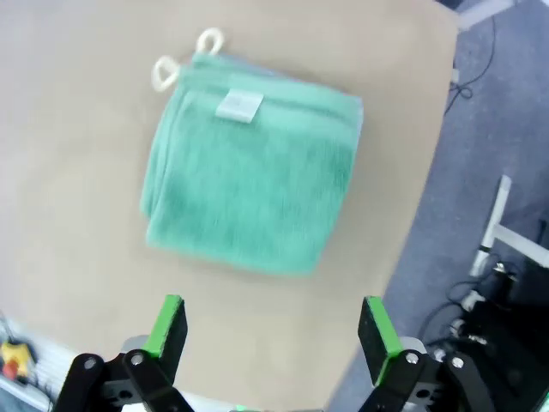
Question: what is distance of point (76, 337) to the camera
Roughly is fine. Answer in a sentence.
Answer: It's roughly 38 cm from the lens.

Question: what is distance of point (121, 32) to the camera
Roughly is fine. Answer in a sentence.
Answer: It's roughly 28 cm from the lens.

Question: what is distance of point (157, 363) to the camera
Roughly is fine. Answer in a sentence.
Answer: It's roughly 9 cm from the lens.

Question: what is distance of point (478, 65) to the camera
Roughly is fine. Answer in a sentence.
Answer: It's roughly 106 cm from the lens.

